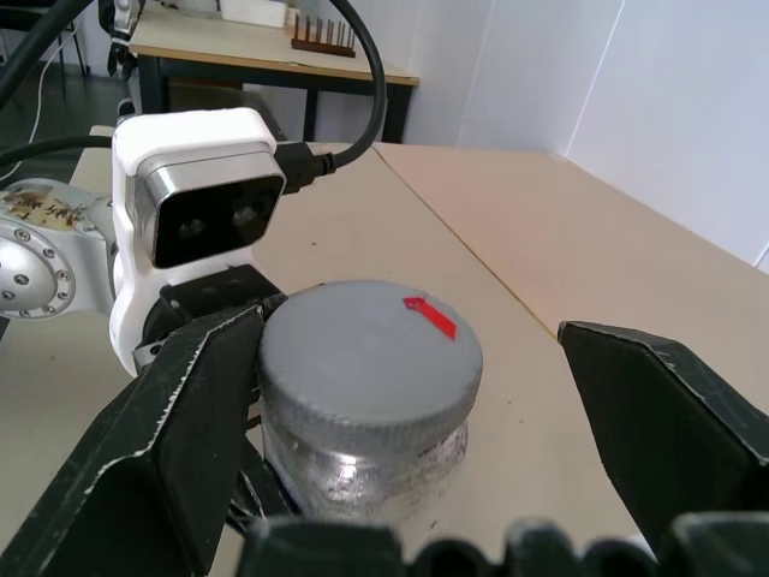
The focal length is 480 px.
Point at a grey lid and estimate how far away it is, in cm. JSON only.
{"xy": [371, 349], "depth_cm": 9.6}
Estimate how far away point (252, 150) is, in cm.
14.3
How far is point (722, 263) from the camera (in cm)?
59.5
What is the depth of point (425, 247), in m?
0.498
